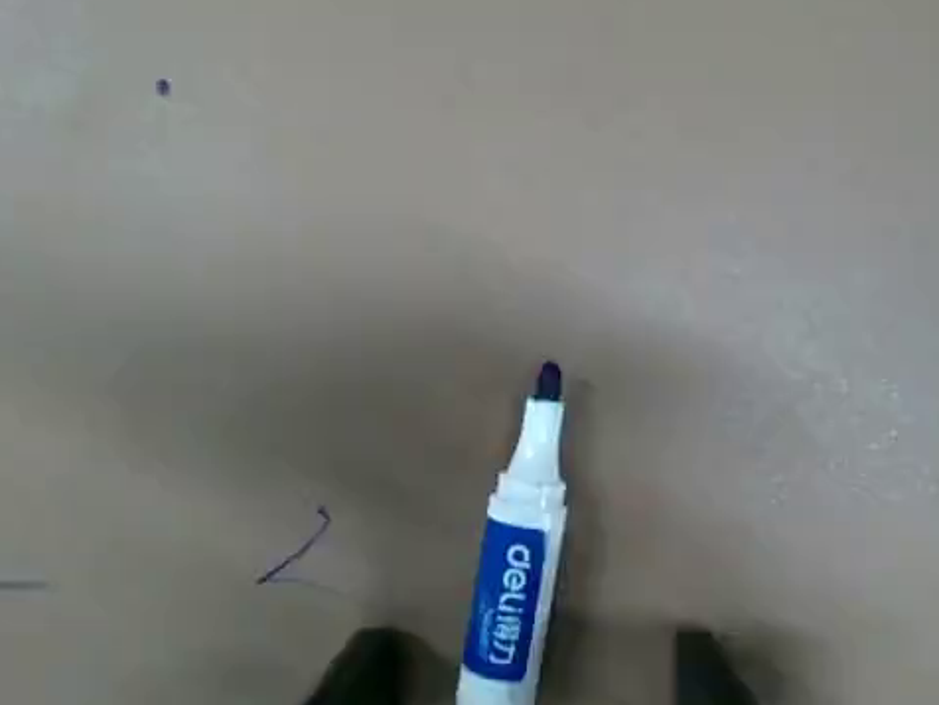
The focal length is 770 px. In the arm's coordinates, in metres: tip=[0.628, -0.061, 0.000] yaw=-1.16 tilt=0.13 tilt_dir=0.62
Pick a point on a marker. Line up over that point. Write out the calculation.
Marker: pixel (507, 597)
Where the gripper would land: (542, 650)
Error right in the picture ≈ -0.004 m
Error up in the picture ≈ 0.015 m
Picture right, in the arm's axes = (cos(yaw), sin(yaw)) = (cos(-1.16), sin(-1.16)) = (0.399, -0.917)
Picture up, in the arm's axes = (-sin(yaw), cos(yaw)) = (0.917, 0.399)
Move = error right × picture right + error up × picture up = -0.004 × (0.399, -0.917) + 0.015 × (0.917, 0.399) = (0.012, 0.010) m
New position = tip + move = (0.628, -0.061) + (0.012, 0.010) = (0.640, -0.051) m
Length of the move = √(0.012² + 0.010²) = 0.016 m
Lined up already (within 0.02 m)? 0.016 < 0.02, so yes
